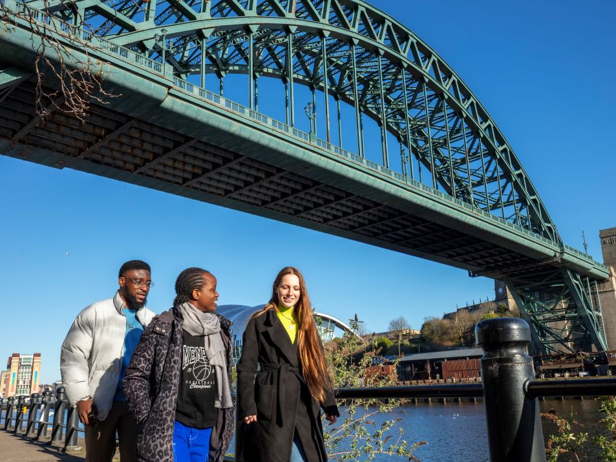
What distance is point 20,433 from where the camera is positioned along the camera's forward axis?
41.9ft

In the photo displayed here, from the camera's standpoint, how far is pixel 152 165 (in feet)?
78.2

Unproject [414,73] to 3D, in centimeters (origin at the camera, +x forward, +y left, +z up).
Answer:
(3748, -720, 1058)

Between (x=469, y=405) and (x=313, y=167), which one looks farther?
(x=469, y=405)

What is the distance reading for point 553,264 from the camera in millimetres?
44270

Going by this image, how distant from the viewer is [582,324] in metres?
46.8

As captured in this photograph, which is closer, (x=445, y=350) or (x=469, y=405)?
(x=469, y=405)

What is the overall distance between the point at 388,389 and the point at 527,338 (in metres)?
1.06

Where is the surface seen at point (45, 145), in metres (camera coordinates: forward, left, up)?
(21.68, 9.94, 3.26)

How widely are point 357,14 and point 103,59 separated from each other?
19811mm

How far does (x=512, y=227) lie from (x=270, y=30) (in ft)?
67.3

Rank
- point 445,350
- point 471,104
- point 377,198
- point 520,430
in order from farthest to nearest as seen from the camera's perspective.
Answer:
1. point 445,350
2. point 471,104
3. point 377,198
4. point 520,430

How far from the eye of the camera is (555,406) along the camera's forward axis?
29808mm

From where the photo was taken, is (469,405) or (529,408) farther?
(469,405)

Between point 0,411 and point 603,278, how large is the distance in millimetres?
48217

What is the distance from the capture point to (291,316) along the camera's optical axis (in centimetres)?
306

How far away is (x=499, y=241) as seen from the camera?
3715 cm

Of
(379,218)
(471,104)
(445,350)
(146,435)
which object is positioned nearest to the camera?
(146,435)

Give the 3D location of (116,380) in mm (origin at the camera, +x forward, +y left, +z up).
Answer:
(3584, 1211, -947)

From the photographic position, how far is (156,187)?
84.4ft

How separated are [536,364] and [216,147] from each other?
3305 cm

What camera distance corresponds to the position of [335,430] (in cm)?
812

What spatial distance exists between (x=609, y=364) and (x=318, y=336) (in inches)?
1863
